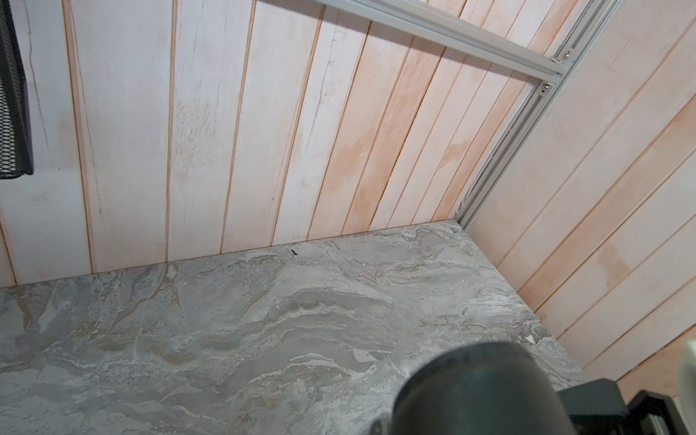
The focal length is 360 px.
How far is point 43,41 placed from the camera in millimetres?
328

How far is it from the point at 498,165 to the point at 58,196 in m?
0.695

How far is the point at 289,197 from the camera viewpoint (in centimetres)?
55.0

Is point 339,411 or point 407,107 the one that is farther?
point 407,107

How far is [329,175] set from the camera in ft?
1.842

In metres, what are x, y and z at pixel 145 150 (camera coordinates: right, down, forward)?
(-0.211, -0.066, 0.417)

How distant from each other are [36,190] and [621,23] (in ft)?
2.706

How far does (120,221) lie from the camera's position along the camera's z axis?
45.4cm

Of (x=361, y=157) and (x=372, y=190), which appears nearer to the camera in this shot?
(x=361, y=157)

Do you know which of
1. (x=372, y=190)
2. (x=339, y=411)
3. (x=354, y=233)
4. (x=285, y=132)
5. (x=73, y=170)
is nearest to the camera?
(x=73, y=170)

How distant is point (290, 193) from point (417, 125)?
22.8cm

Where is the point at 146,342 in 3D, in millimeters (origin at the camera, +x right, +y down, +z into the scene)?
(-220, 131, 431)

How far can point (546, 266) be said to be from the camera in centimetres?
68.5

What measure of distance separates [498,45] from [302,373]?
19.78 inches

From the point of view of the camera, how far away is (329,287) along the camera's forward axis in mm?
564

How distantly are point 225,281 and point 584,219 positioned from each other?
2.058ft

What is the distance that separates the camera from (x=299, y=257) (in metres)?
0.588

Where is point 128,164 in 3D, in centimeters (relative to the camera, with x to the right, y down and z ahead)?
(-22.8, -5.2, 41.9)

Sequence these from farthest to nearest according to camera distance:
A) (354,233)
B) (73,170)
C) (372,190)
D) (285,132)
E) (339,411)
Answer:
(354,233)
(372,190)
(285,132)
(339,411)
(73,170)

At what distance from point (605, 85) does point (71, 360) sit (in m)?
0.827

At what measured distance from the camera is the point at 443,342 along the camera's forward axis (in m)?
0.555

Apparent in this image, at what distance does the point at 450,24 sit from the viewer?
17.38 inches
